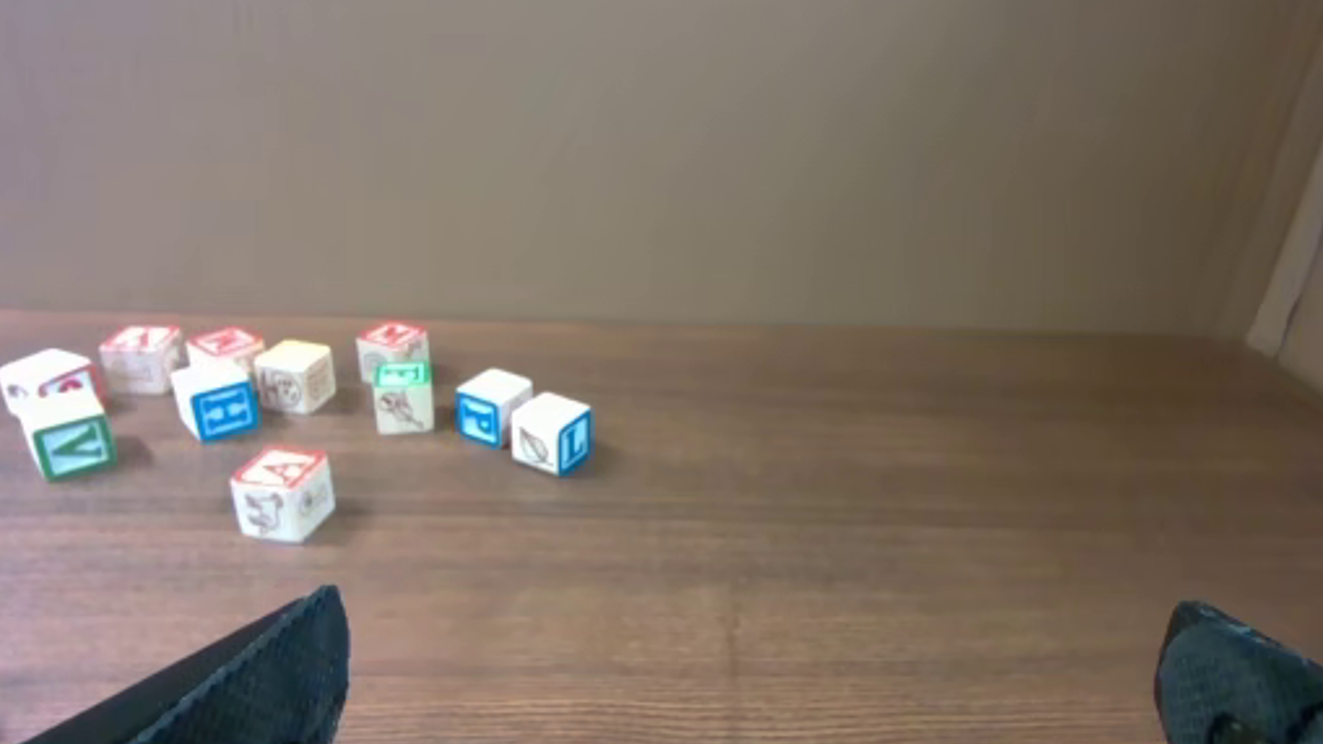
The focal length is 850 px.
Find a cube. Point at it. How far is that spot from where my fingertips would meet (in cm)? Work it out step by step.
Where the fingertips would meet: pixel (751, 642), depth ≈ 9.5 cm
Cube: pixel (284, 482), depth ≈ 37.2 cm
Ahead = object depth - fingertip depth = 37.2 - 9.5 = 27.7 cm
Right of the fingertips ≈ -20.8 cm
Down from the fingertips ≈ 3.2 cm
Total distance = sqrt(ahead^2 + right^2 + down^2) = sqrt(27.7^2 + (-20.8)^2 + 3.2^2) = 34.8 cm
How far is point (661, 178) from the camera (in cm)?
58.9
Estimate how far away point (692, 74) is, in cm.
56.1
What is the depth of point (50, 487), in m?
0.40
